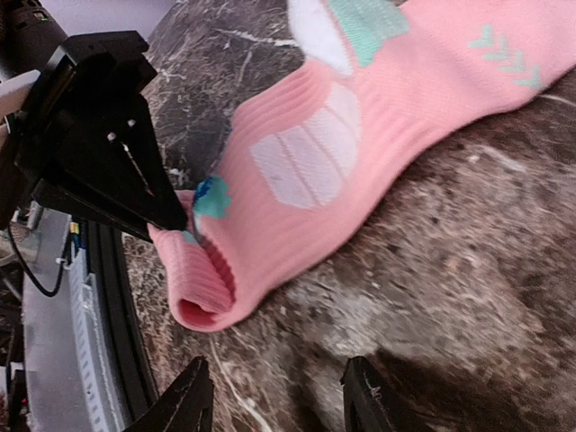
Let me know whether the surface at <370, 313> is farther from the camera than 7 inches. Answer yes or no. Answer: No
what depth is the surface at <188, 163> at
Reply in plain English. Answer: Along the camera's viewing axis, the surface at <188, 163> is 7.9 inches out.
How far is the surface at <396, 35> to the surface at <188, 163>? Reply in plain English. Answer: A string stretched from the surface at <396, 35> to the surface at <188, 163> would measure 5.9 inches.
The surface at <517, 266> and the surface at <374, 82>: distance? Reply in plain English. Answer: From the surface at <517, 266> to the surface at <374, 82> it is 3.1 inches.
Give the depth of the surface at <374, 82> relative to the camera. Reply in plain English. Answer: The estimated depth of the surface at <374, 82> from the camera is 4.0 inches.
